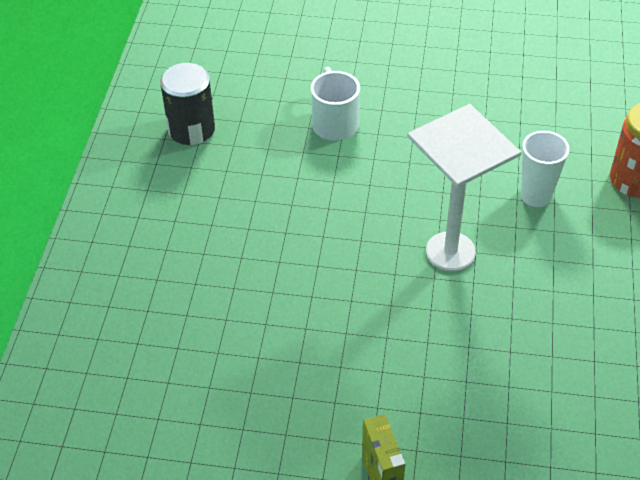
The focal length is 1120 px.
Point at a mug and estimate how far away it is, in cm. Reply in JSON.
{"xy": [335, 115], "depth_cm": 169.4}
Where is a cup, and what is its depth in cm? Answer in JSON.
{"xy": [542, 166], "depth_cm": 156.3}
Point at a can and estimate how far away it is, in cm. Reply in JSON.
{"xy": [188, 103], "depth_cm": 166.0}
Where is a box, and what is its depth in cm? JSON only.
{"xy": [381, 450], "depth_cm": 128.4}
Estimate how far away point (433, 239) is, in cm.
159.3
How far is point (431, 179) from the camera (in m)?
1.679
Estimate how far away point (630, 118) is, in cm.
157.6
